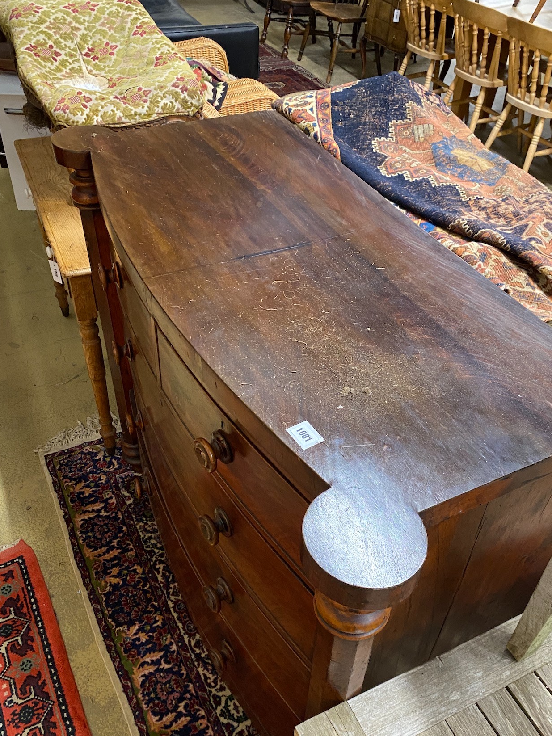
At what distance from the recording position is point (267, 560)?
922 mm

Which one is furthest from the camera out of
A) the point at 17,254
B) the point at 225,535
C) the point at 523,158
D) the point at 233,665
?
the point at 523,158

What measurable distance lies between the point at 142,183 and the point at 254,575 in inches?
30.3

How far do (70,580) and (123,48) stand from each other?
1.70m

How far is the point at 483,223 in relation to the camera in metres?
1.71

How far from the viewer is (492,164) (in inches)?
80.5

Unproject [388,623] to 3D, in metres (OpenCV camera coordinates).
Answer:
(0.15, 0.35, 0.84)

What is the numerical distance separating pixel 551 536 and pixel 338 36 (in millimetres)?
5093

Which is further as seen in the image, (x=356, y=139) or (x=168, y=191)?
(x=356, y=139)

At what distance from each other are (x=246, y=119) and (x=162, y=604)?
1.26 metres

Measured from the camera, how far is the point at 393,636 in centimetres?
88

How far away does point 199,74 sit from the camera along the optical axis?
7.80 feet

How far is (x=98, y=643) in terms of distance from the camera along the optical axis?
1.58 metres

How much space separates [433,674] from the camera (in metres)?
0.92

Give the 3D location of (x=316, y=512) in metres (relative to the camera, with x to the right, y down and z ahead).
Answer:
(0.04, 0.15, 0.65)

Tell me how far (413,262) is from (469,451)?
0.44m

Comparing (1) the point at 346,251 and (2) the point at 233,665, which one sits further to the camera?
(2) the point at 233,665

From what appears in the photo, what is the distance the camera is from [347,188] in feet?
4.18

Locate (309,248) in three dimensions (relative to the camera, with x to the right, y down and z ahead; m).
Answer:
(0.06, -0.20, 1.09)

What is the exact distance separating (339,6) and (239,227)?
510 cm

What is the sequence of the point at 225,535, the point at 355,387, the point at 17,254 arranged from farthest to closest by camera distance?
the point at 17,254 → the point at 225,535 → the point at 355,387

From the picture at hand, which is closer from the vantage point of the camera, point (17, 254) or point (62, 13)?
point (62, 13)

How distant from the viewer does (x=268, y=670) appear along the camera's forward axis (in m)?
1.10
